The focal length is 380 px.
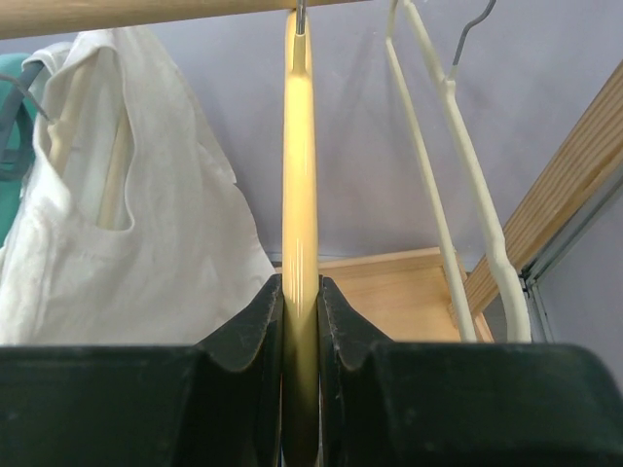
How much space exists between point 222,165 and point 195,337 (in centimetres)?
23.4

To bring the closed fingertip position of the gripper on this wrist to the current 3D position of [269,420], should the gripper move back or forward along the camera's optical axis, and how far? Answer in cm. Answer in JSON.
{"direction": "back", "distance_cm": 6.9}

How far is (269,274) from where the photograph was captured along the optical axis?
0.66 m

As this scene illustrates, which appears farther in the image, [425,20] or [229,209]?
[229,209]

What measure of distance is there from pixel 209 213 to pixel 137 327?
0.738 feet

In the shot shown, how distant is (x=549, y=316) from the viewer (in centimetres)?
67.8

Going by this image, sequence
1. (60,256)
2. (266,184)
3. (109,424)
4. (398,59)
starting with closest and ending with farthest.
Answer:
(109,424) < (60,256) < (398,59) < (266,184)

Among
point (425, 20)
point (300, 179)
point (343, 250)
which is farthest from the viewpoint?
point (343, 250)

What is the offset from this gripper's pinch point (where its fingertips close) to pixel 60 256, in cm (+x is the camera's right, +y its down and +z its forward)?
(-12.9, -0.8, 5.3)

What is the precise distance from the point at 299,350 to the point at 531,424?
8.3 cm

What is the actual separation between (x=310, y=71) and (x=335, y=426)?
12.7 centimetres

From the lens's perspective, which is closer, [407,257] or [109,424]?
[109,424]

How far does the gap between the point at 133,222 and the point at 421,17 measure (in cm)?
34.9

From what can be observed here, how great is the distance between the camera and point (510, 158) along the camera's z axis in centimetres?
52.8

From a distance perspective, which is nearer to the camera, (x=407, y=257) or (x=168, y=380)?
(x=168, y=380)

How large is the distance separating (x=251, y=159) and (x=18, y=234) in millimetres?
406

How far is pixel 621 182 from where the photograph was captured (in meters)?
0.51

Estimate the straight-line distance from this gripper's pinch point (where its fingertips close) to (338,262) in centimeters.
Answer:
53.1

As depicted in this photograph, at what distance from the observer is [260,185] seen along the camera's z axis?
62.1 centimetres

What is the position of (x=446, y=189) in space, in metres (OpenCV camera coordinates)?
(0.216, -0.075, 0.588)

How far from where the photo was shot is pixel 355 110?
1.613 ft

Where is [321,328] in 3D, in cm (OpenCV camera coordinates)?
(0.4, 2.2, 9.4)

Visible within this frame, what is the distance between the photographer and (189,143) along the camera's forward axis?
0.42m

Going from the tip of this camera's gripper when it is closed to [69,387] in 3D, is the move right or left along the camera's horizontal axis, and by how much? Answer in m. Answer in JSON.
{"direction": "left", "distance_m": 0.018}

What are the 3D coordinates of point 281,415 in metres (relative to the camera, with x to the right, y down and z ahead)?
(-0.007, 0.050, 0.106)

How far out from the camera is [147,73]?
0.34 m

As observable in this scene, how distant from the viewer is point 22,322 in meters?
0.18
